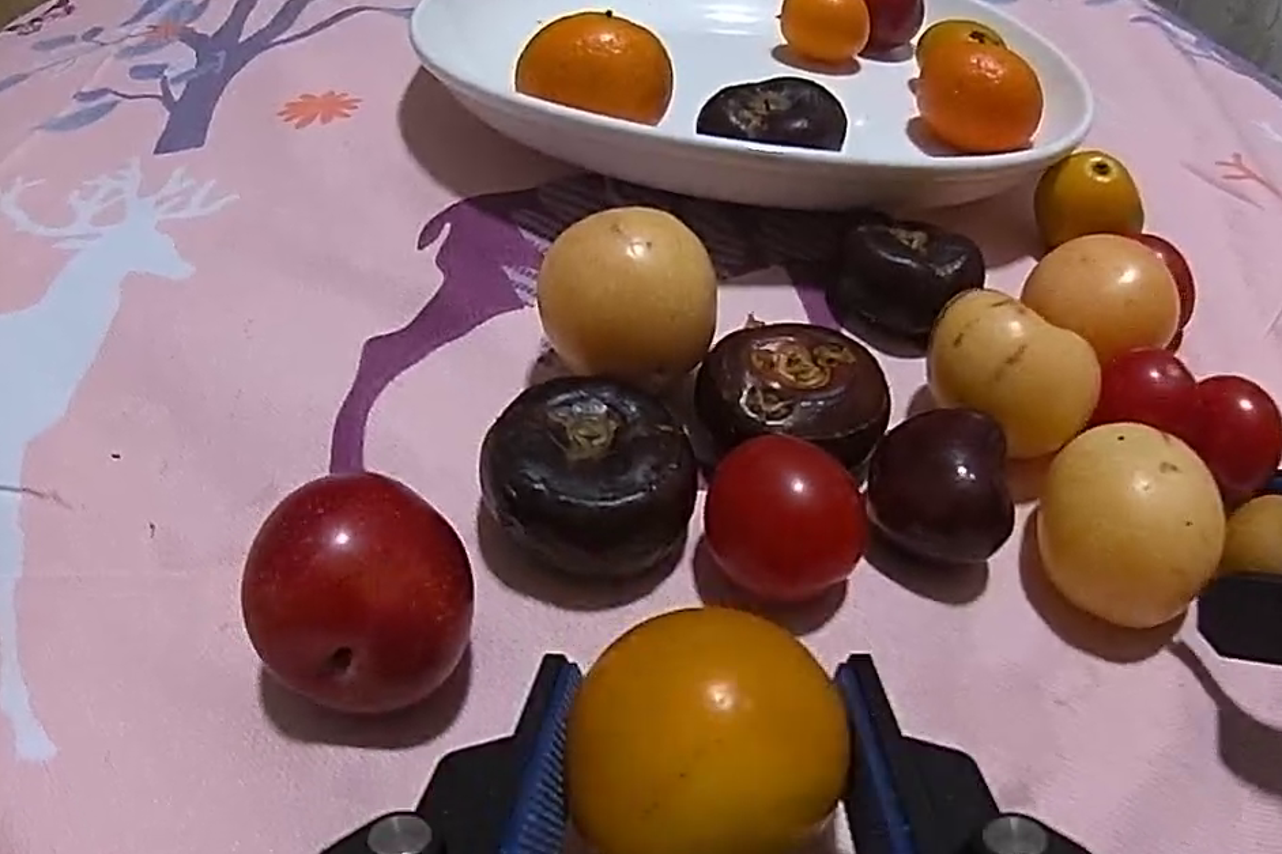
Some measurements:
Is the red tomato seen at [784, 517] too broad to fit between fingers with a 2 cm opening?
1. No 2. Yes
2

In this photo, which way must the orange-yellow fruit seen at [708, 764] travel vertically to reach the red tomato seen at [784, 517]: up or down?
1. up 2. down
1

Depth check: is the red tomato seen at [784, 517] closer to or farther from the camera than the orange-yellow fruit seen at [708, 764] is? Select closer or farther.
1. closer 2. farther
2

